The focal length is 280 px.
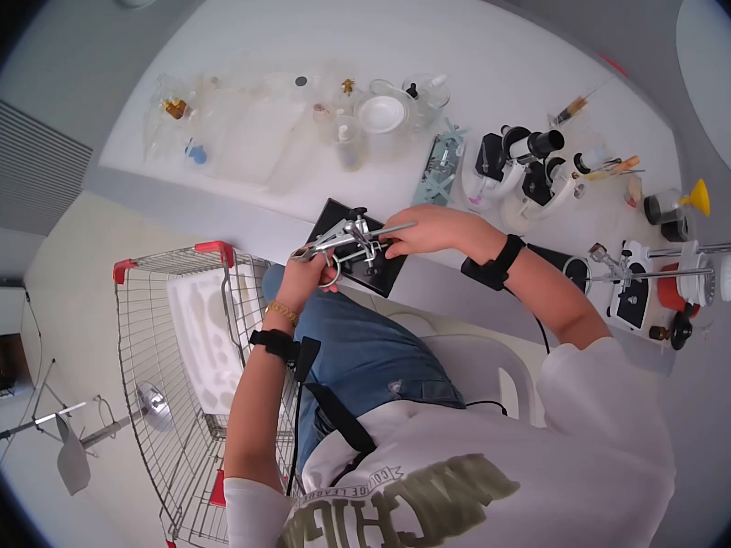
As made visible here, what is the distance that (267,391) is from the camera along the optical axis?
0.342m

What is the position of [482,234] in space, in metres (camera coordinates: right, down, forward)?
(0.155, -0.052, 0.350)

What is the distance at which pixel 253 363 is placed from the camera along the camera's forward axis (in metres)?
0.356

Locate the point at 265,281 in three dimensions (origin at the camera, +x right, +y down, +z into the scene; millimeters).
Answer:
(-261, 21, 704)

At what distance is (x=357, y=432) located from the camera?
0.348 m

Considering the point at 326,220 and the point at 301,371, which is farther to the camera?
the point at 326,220

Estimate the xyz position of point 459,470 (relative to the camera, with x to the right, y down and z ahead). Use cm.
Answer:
(7.1, 15.5, 17.3)

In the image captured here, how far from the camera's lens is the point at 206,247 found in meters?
0.551

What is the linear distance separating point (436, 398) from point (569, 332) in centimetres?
21.9

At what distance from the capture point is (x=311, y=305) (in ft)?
1.926

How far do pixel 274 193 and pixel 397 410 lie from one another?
19.26 inches

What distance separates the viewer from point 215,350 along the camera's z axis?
721 mm

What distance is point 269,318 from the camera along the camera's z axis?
0.400 metres

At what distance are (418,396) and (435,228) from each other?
247mm

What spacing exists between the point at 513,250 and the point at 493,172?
208mm

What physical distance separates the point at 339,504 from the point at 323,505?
0.016 metres

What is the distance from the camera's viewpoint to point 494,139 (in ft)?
1.504

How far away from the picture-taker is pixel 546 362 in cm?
23.4

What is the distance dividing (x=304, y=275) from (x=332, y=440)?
0.252m

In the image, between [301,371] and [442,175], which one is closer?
[301,371]
